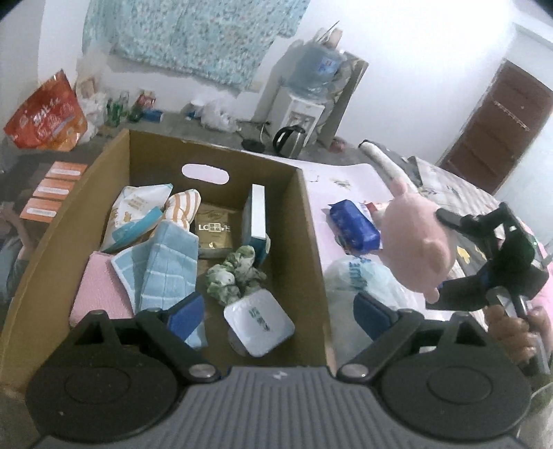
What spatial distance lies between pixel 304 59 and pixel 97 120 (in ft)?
4.457

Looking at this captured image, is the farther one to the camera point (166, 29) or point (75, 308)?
point (166, 29)

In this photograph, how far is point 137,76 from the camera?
4.206 feet

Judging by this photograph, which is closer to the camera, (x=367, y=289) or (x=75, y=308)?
(x=75, y=308)

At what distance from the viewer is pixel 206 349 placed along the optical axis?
27.6 centimetres

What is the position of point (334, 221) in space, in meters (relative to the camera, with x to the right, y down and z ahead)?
(0.114, -0.032, 0.529)

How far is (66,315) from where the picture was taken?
8.18 inches

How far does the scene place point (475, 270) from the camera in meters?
0.581

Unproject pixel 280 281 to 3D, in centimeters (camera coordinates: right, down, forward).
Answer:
(0.2, 5.9, 34.5)

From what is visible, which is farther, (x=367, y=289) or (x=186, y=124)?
(x=186, y=124)

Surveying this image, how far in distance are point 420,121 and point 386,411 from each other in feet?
8.917

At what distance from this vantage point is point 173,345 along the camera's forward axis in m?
0.071

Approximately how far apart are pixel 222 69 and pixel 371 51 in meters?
1.111

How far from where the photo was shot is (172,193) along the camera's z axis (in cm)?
41.4

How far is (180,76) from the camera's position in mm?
1394

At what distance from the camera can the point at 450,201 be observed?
72.5 cm

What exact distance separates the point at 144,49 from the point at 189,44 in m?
0.292

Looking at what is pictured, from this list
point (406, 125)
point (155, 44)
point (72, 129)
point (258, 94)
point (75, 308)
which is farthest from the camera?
point (406, 125)

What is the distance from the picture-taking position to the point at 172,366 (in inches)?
2.51

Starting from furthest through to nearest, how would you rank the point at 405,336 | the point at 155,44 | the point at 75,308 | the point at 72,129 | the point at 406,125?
1. the point at 406,125
2. the point at 155,44
3. the point at 72,129
4. the point at 75,308
5. the point at 405,336

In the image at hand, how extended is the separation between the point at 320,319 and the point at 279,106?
5.640 ft

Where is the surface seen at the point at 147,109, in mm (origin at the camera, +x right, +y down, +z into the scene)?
(-879, -858, 1417)

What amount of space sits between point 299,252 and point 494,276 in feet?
0.850
